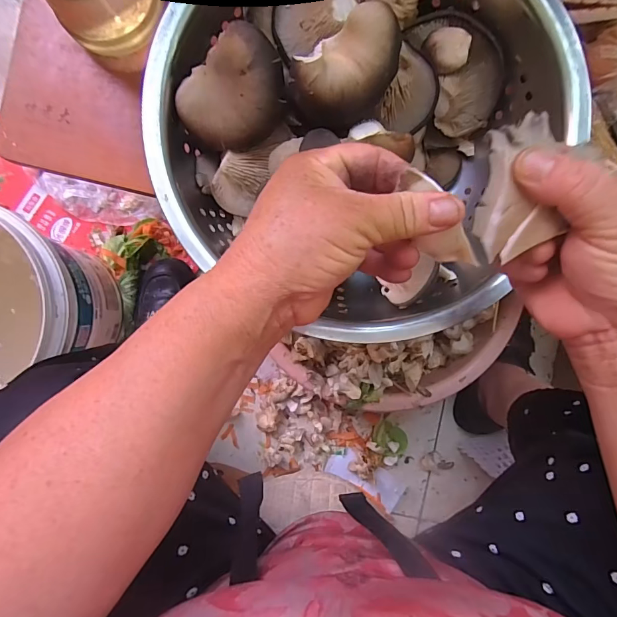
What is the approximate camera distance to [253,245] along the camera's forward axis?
0.625 feet

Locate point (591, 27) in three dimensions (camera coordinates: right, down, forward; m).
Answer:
(0.302, -0.299, 0.424)

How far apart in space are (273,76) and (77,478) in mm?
291

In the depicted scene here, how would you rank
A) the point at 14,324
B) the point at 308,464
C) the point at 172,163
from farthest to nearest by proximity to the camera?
the point at 308,464
the point at 14,324
the point at 172,163

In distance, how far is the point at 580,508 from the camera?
30.2 centimetres

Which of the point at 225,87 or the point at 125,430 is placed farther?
the point at 225,87

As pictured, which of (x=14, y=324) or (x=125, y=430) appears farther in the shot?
(x=14, y=324)

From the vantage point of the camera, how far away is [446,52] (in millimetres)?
360

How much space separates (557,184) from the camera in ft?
0.596

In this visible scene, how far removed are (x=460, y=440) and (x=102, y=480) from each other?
2.210ft

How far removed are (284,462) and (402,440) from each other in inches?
8.39

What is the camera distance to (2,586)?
0.155m

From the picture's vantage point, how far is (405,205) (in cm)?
19.5

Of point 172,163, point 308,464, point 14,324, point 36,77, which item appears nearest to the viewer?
point 172,163

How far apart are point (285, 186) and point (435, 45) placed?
27.7 centimetres

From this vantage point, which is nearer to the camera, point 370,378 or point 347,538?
point 347,538

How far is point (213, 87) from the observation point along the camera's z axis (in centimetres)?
31.9

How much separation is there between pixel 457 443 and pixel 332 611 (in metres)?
0.610

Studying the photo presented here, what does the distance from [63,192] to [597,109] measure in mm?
766

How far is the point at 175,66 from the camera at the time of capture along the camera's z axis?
332mm

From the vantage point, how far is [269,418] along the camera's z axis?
68.1 cm

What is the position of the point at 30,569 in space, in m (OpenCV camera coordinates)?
(-0.112, 0.105, 0.160)

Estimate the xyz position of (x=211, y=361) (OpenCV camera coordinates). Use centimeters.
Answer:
(-4.6, 2.5, 19.0)
